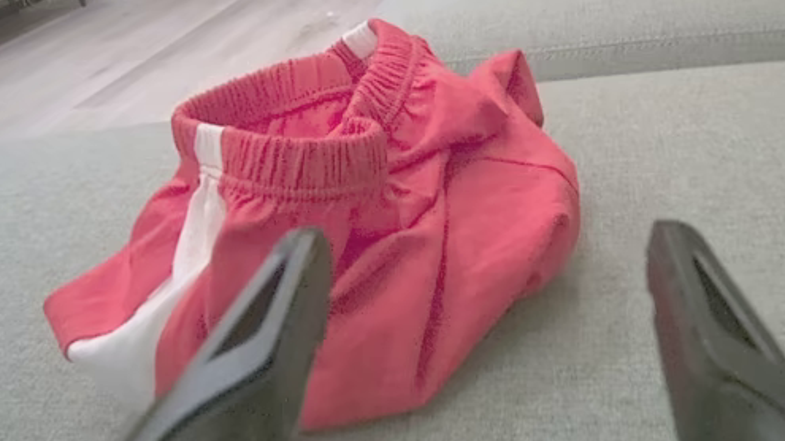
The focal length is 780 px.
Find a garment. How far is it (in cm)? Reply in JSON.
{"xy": [381, 149], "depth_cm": 24.0}
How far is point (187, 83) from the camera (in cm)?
195.8
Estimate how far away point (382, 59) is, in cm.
29.4
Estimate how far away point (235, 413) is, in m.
0.077
